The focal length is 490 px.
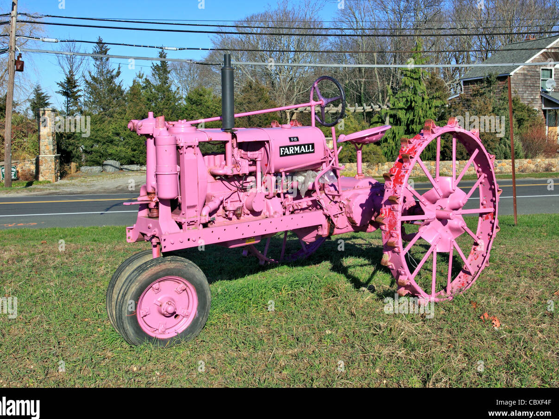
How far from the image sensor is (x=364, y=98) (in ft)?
125

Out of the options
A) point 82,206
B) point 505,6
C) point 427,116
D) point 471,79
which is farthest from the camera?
point 505,6

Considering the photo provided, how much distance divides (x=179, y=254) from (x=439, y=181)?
400 cm

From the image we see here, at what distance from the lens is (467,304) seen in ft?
17.2

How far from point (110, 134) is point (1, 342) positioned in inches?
837

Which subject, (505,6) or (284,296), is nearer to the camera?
(284,296)

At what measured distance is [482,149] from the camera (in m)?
5.65

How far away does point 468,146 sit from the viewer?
5849 millimetres

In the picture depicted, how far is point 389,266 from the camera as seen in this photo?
4.83 meters

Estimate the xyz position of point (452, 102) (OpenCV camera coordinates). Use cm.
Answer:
(882, -546, 2490)

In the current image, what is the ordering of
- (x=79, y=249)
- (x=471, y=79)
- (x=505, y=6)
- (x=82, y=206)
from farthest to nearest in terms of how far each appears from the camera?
1. (x=505, y=6)
2. (x=471, y=79)
3. (x=82, y=206)
4. (x=79, y=249)

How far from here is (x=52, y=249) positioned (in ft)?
26.3

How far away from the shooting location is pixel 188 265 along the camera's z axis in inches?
176

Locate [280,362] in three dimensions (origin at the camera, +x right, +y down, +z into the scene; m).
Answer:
(0.01, 1.31, 4.16)

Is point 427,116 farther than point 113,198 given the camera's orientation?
Yes

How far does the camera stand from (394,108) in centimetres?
2239

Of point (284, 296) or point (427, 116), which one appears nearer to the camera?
point (284, 296)

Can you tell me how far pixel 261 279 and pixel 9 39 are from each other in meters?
18.7

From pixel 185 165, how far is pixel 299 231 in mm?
1946

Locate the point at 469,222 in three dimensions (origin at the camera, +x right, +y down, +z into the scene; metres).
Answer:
(3.71, 0.26, 9.53)

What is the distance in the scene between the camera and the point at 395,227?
473 centimetres
